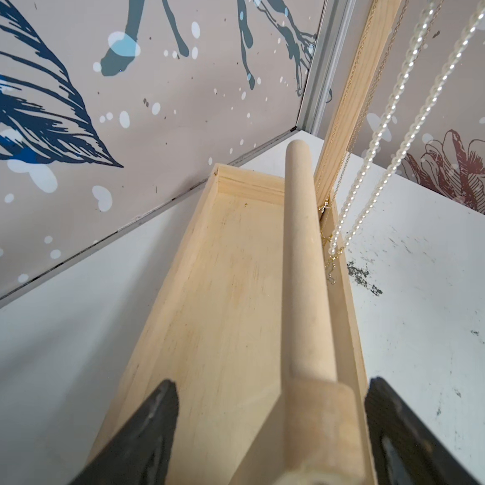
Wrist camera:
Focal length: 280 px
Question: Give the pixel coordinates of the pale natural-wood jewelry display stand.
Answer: [232, 296]

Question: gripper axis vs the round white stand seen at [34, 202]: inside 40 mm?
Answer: I'd need a view that shows the round white stand, and this one doesn't.

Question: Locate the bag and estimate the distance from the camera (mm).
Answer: No bag in view, so I can't say.

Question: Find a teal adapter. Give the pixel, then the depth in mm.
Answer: I don't see the teal adapter anywhere in the frame.

